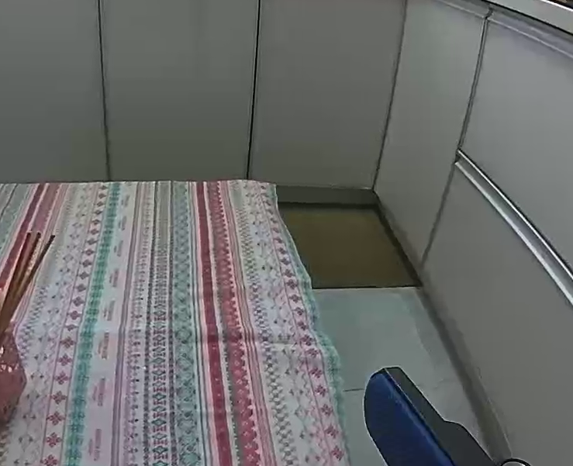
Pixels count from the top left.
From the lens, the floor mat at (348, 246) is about 1.393 m away.
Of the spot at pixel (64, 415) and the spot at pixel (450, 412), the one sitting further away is the spot at pixel (450, 412).
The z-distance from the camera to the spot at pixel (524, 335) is 0.799 m.
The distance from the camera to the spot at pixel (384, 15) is 1.207 m.
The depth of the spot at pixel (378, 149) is 1.449 m.
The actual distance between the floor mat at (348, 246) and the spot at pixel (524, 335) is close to 0.668 m.
